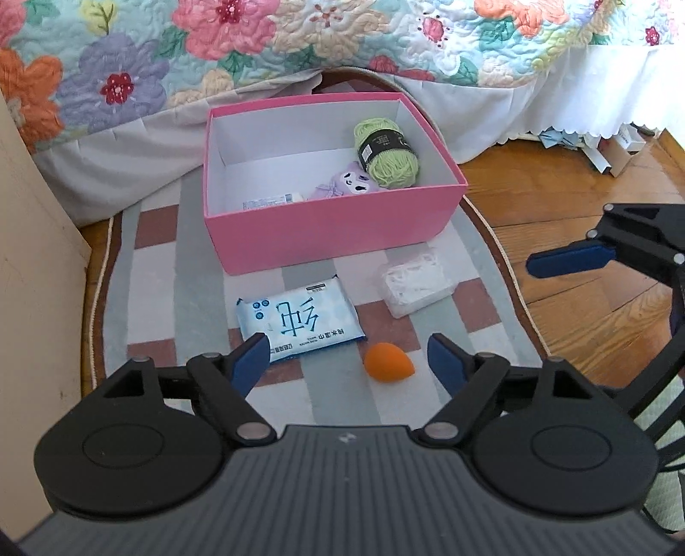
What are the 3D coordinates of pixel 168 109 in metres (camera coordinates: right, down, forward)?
(-0.250, -0.218, 0.364)

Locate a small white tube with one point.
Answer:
[274,200]

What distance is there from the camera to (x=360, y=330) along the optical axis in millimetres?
333

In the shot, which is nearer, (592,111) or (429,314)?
(429,314)

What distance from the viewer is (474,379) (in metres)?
0.082

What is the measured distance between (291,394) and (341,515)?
0.922 ft

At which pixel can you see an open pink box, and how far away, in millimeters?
(334, 240), 357 millimeters

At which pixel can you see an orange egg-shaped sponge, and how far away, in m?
(388, 362), 0.293 m

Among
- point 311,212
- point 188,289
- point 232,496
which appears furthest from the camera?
point 188,289

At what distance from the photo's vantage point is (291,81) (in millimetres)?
424

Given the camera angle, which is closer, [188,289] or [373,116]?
[188,289]

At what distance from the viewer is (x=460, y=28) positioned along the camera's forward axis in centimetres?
35.2

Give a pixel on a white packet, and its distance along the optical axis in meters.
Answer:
(415, 289), 0.352 meters

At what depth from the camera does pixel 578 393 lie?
6.5 cm

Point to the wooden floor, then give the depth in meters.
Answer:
(578, 205), 0.540 meters

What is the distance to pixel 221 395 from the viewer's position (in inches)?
2.86

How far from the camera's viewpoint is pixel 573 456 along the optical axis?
3.9 cm

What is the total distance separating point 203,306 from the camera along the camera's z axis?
336 mm

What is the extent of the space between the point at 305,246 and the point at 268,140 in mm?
201

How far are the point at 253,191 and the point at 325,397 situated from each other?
0.294 meters

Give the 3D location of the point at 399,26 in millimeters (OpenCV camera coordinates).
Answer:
(73, -316, 335)

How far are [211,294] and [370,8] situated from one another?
0.404 meters

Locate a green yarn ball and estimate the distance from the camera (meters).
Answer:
(388, 154), 0.403 meters
